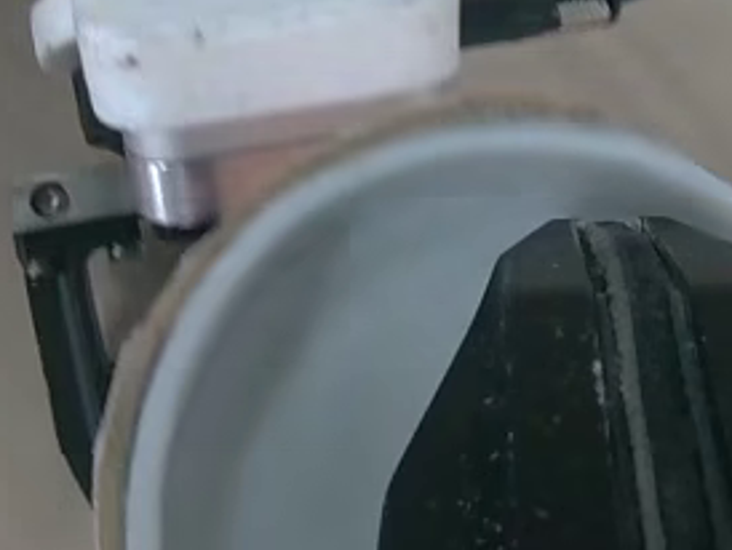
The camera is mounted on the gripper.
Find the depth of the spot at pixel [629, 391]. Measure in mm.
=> I'd estimate 65 millimeters.
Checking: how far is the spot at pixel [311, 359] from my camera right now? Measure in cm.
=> It's about 10.2 centimeters away.
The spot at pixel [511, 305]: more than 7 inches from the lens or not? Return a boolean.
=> False
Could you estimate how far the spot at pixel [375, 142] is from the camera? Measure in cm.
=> Maybe 10.4 centimeters.
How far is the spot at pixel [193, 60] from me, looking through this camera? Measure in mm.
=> 120 millimeters or so.
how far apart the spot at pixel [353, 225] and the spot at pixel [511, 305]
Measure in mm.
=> I'd say 34 millimeters.
